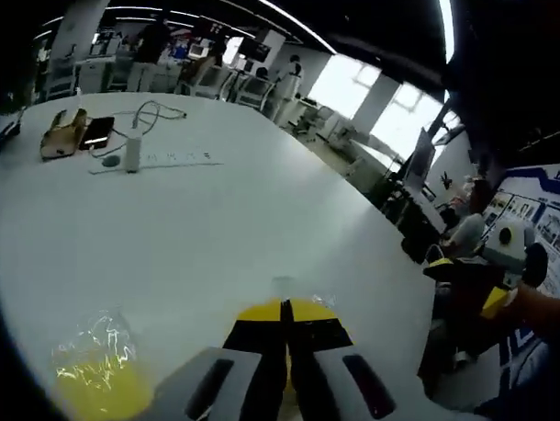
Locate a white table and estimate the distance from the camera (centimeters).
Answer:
[218,226], 27.5 centimeters

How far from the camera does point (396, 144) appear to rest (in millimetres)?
3733

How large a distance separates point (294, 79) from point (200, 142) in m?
3.161

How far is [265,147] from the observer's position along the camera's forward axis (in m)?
0.588

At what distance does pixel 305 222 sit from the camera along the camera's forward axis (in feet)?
1.235

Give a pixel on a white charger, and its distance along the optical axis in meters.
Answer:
[134, 153], 0.247 meters

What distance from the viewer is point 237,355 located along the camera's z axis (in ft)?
0.171

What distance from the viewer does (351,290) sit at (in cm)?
28.8

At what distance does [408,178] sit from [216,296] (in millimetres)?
772

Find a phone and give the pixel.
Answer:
(95, 130)

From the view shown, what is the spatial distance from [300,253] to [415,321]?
0.293 meters

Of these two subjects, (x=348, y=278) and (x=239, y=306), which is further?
(x=348, y=278)

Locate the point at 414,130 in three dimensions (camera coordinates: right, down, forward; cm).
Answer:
(305.5, -183.7, 337.5)

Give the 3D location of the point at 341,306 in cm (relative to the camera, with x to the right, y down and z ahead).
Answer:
(9.1, 14.3, 25.4)

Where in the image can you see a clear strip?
[162,159]

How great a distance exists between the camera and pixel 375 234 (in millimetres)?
477

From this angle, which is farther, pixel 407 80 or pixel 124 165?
pixel 407 80

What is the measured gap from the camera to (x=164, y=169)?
1.016 feet

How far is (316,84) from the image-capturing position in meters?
4.792

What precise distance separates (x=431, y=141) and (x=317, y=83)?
5.391 m

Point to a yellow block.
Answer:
[102, 386]

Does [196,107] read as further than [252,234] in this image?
Yes

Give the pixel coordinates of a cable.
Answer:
(155, 111)
